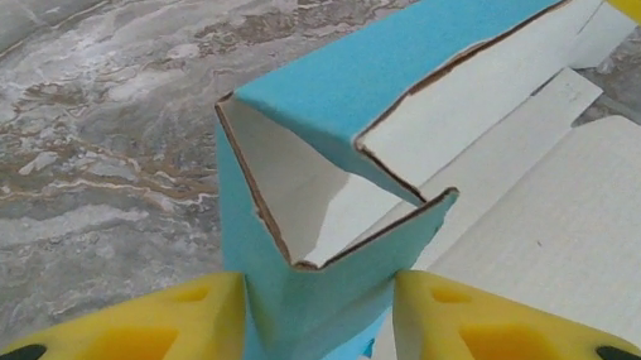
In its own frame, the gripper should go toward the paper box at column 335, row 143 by zero centimetres right and four centimetres up.
